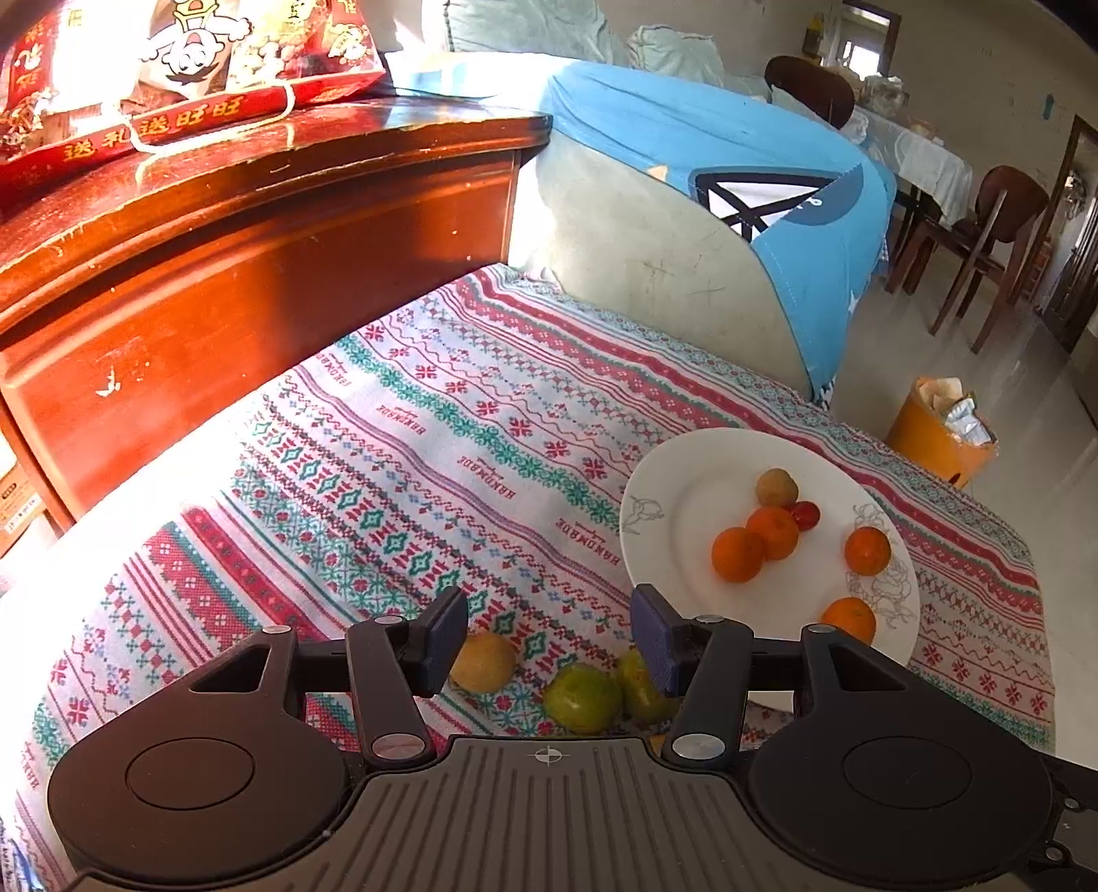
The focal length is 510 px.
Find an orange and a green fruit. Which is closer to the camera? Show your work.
Orange: pixel (738, 552), depth: about 25.1 cm
Green fruit: pixel (581, 698), depth: about 19.1 cm
Comparison: 19.1 < 25.1
Closer to the camera: green fruit
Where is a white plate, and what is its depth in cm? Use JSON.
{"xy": [692, 487], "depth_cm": 30.4}
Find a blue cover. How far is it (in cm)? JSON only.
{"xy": [642, 119], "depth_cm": 33.4}
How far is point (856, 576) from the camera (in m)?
0.27
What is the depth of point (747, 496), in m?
0.31
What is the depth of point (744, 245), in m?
0.35
